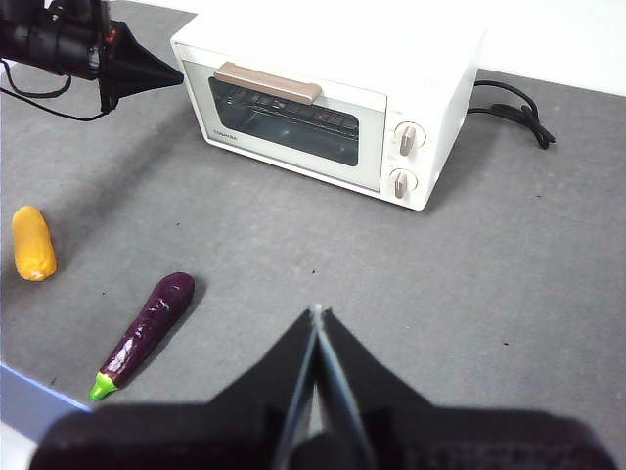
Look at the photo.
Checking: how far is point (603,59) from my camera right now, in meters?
0.743 m
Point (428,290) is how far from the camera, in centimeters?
56.7 cm
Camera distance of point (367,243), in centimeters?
61.3 cm
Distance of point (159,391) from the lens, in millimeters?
502 mm
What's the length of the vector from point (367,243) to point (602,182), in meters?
0.369 m
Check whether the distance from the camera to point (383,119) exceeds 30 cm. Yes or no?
yes
